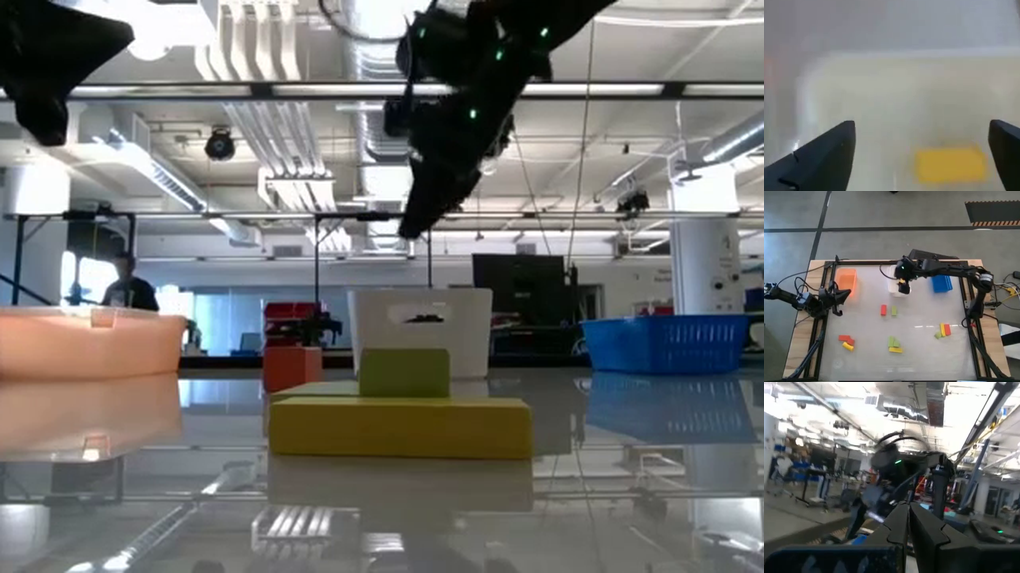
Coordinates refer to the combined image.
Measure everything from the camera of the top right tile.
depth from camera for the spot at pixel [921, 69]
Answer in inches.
6.9 inches
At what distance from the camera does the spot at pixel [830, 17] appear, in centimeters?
26.1 centimeters
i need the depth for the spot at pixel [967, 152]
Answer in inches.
9.4 inches
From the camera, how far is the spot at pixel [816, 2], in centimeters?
26.2 centimeters
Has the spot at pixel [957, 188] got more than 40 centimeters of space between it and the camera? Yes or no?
no
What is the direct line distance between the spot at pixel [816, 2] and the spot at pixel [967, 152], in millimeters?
209 millimeters
